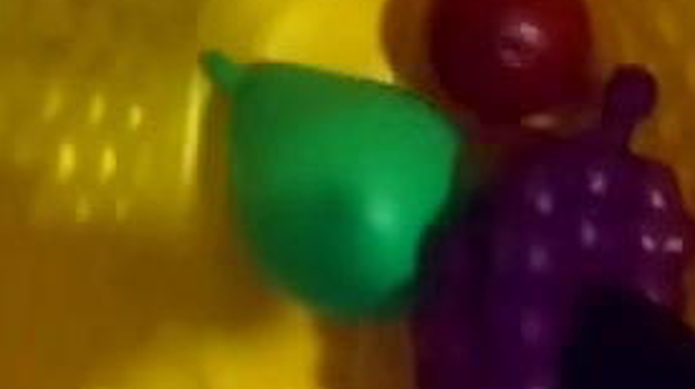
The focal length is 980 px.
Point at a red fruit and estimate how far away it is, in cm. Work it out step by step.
Position in the image: (506, 21)
Edge pixels: (428, 36), (590, 36)
Size in the image = 590 - 428 = 162 px
Physical size ≈ 4.8 cm
Depth = focal length * physical size / size in the image = 980 * 4.8 / 162 = 29.0 cm
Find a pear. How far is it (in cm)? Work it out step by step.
Position in the image: (347, 147)
Edge pixels: (304, 302), (335, 74)
Size in the image = sqrt((335 - 304)^2 + (302 - 74)^2) = 230 px
Physical size ≈ 6.7 cm
Depth = focal length * physical size / size in the image = 980 * 6.7 / 230 = 28.5 cm
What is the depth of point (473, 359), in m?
0.241
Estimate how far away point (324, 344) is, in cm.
30.7
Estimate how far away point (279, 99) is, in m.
0.283
